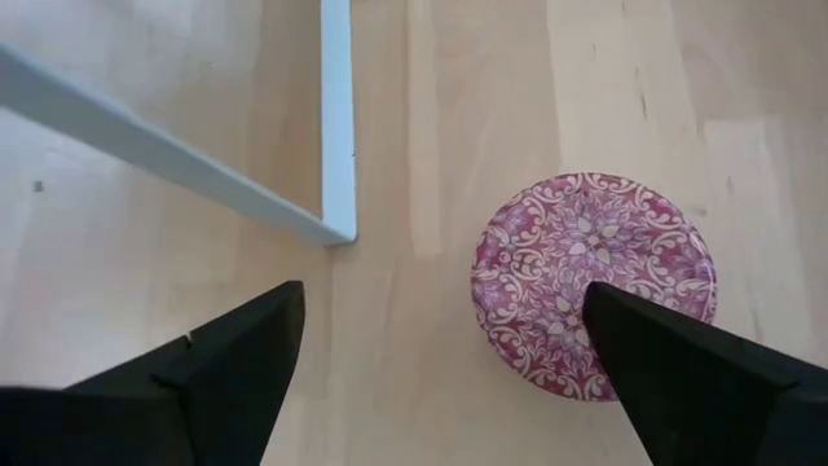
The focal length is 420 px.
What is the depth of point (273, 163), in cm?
17.4
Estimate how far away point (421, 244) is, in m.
0.150
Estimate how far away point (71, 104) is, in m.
0.076
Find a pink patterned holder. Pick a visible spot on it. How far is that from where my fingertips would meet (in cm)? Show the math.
Where the fingertips would meet: at (452, 304), depth ≈ 10.9 cm
Pink patterned holder: at (588, 228), depth ≈ 11.5 cm
Ahead = object depth − fingertip depth = 11.5 − 10.9 = 0.6 cm
Right of the fingertips ≈ 3.8 cm
Down from the fingertips ≈ -2.0 cm
Total distance = √(ahead² + right² + down²) = √(0.6² + 3.8² + (-2.0)²) = 4.3 cm
